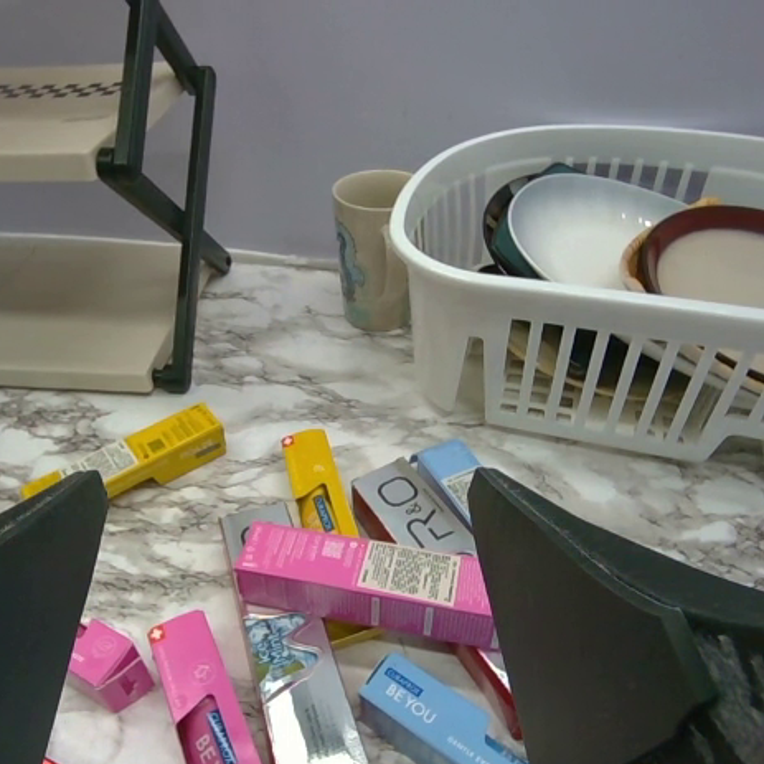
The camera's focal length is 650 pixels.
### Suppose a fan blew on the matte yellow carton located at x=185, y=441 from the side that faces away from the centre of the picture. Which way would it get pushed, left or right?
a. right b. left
a.

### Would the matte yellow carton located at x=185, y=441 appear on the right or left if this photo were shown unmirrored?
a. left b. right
a.

